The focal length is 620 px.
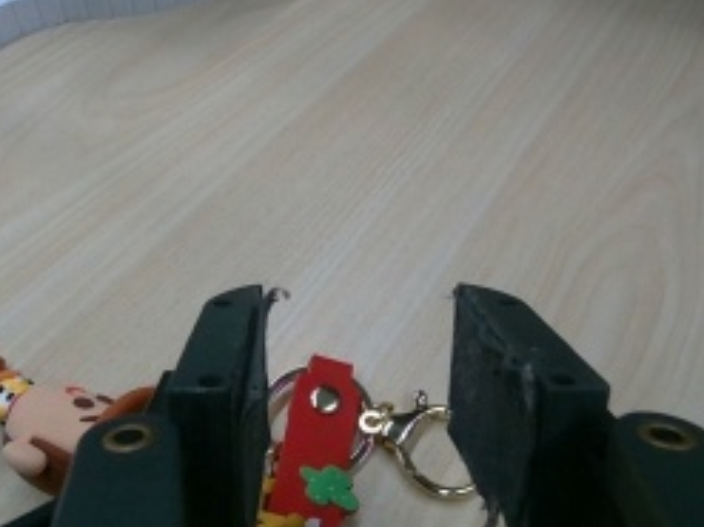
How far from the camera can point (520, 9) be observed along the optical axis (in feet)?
1.00

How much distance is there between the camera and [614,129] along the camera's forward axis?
247 mm

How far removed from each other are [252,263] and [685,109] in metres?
0.19

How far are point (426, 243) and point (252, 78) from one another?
10.9 cm

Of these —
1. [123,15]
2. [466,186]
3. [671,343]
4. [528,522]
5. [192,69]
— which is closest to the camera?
[528,522]

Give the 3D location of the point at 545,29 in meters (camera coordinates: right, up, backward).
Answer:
(0.088, 0.107, -0.293)

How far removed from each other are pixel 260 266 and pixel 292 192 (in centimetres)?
3.5

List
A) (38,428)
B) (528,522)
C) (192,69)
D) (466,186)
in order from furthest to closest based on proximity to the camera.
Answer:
(192,69)
(466,186)
(38,428)
(528,522)

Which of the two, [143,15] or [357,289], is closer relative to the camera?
[357,289]

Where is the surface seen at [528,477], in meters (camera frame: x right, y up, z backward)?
(0.021, -0.026, -0.075)

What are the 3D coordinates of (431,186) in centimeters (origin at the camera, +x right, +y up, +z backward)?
(2.7, 2.7, -22.0)

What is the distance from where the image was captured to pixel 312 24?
0.28m

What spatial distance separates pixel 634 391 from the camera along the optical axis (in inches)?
6.76

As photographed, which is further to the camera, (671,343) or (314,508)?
(671,343)

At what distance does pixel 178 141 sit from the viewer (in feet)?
0.74

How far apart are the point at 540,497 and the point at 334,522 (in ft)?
0.23

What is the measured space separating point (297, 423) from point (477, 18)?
8.84 inches

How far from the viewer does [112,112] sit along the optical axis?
235 millimetres

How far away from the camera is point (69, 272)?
0.18 metres

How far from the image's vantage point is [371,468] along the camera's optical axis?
0.15 m

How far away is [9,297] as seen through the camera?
176 mm

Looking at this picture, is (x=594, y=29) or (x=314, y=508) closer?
(x=314, y=508)

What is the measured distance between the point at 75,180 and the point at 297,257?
0.277 ft
